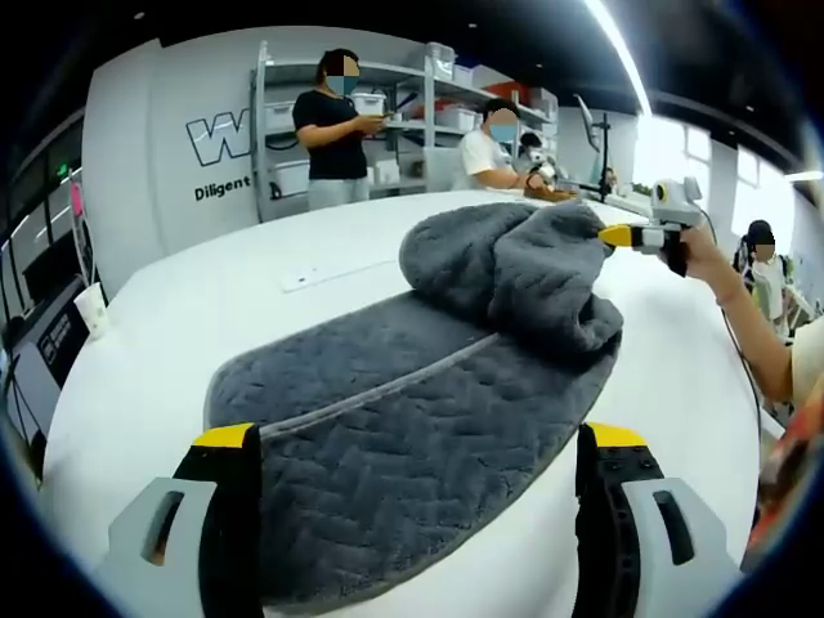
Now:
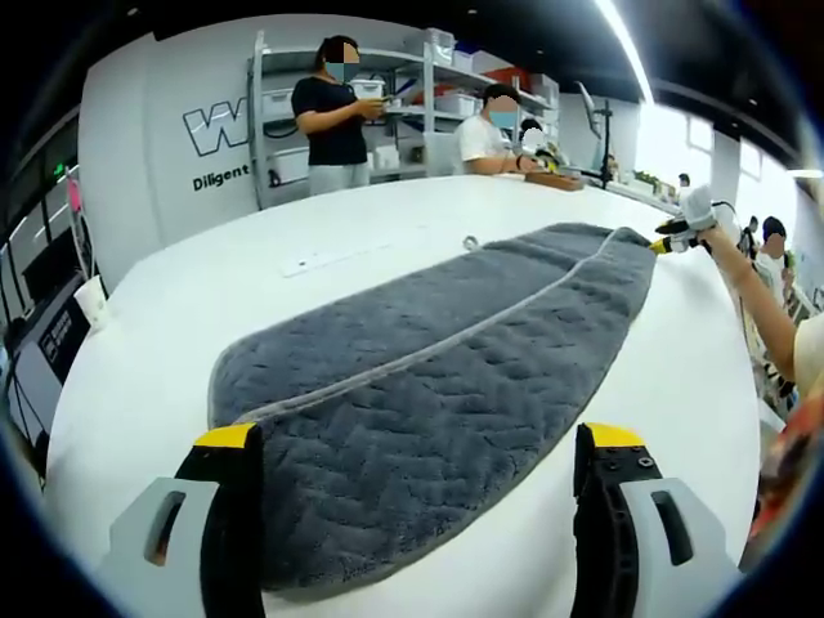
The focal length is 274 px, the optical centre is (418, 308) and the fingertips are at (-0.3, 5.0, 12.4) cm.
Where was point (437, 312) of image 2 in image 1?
[432, 332]
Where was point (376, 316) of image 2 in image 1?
[372, 335]
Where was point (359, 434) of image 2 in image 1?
[354, 455]
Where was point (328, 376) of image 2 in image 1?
[324, 396]
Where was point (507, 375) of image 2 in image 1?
[501, 395]
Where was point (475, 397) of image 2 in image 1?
[469, 418]
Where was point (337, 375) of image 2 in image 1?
[333, 395]
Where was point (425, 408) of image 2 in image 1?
[419, 430]
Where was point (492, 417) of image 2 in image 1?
[486, 438]
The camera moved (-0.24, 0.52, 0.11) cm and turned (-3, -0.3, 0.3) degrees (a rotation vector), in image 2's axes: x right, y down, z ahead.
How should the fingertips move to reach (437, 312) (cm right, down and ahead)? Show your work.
In image 1: (432, 332)
Lens distortion: small
With the camera's turn undone = (432, 332) rotated by (3, 0.3, -0.3) degrees = (433, 318)
Disparity in y = 318 − 312 = 6 px, too small to triangulate
Depth ≈ 24.9 cm
Right of the camera = (x − centre x) × depth / focal length = (437 − 418) × 24.9 / 274 = 1.7 cm
Down from the camera = (y − centre y) × depth / focal length = (312 − 308) × 24.9 / 274 = 0.4 cm
From the fingertips = (right, down, depth) − fingertips = (1.7, 0.4, 24.9) − (-0.3, 5.0, 12.4) = (2.0, -4.6, 12.5) cm
Between the fingers? no
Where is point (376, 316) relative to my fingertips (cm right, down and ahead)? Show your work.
In image 1: (372, 335)
Lens distortion: small
With the camera's turn undone = (372, 335) rotated by (3, 0.3, -0.3) degrees = (374, 321)
Disparity in y = 321 − 316 = 5 px, too small to triangulate
Depth ≈ 24.7 cm
Right of the camera = (x − centre x) × depth / focal length = (376 − 418) × 24.7 / 274 = -3.8 cm
Down from the camera = (y − centre y) × depth / focal length = (316 − 308) × 24.7 / 274 = 0.7 cm
From the fingertips = (right, down, depth) − fingertips = (-3.8, 0.7, 24.7) − (-0.3, 5.0, 12.4) = (-3.5, -4.3, 12.3) cm
Between the fingers? no
